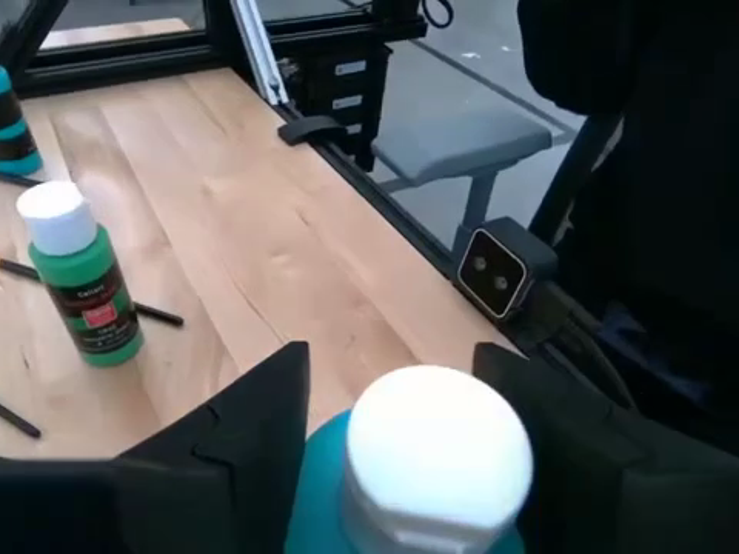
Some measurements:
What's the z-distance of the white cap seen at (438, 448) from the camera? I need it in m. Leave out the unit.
0.068
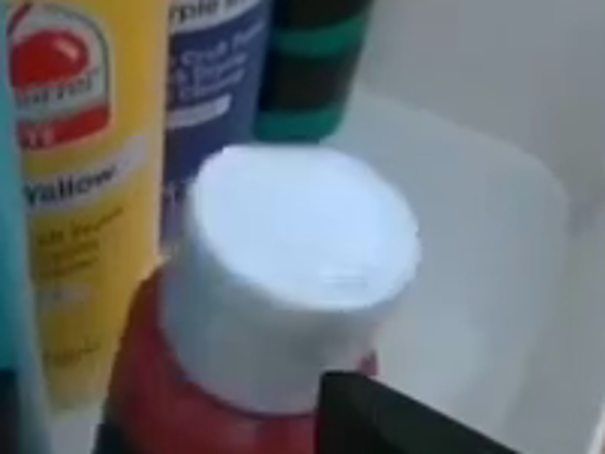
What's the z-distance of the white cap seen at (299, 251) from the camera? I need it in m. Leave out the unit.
0.107
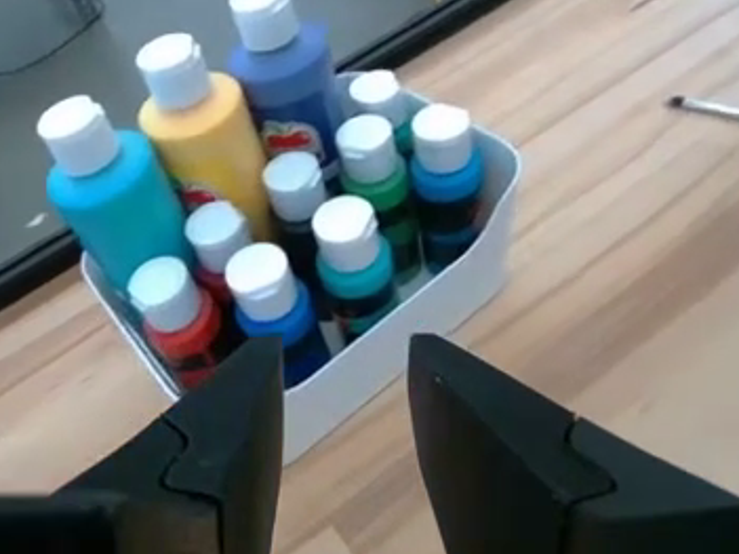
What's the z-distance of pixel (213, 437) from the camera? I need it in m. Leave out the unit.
0.070
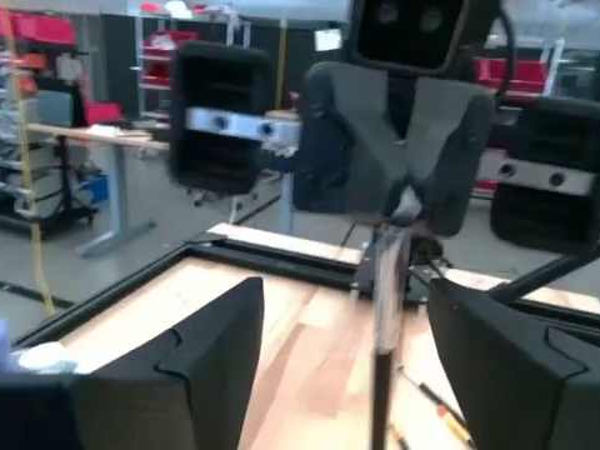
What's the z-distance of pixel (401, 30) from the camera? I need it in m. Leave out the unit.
0.172
